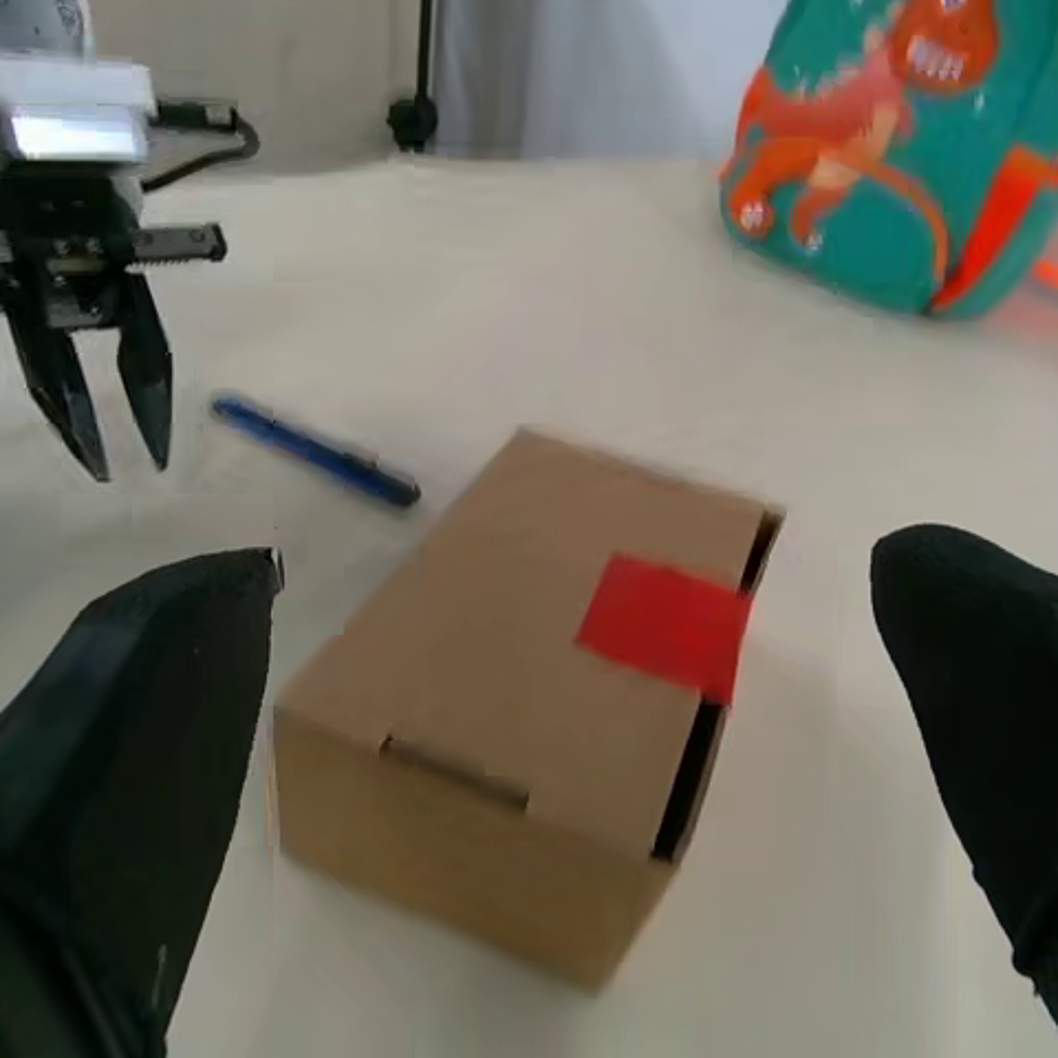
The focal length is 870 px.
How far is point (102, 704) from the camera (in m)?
0.064
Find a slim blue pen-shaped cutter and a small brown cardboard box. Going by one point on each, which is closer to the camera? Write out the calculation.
Slim blue pen-shaped cutter: at (314, 446), depth ≈ 37.4 cm
Small brown cardboard box: at (532, 761), depth ≈ 18.8 cm
Compare the depths: 18.8 < 37.4
Closer: small brown cardboard box
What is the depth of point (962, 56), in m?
0.565
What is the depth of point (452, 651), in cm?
21.4
